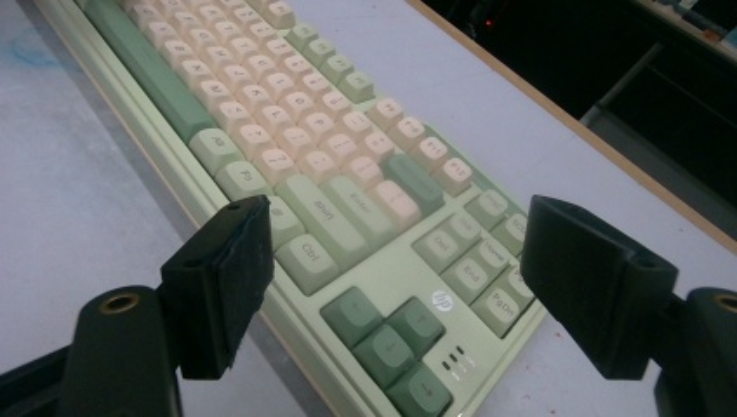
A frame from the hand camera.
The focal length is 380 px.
If the gripper were directly over the Ctrl key seen at (303, 256) but should be over the darker green space bar, which way should it shift to correct the error, right or left?
=> Left
Would a robot be mistaken if it reported that the darker green space bar appears left of the Ctrl key seen at (303, 256) in the camera image?
=> No
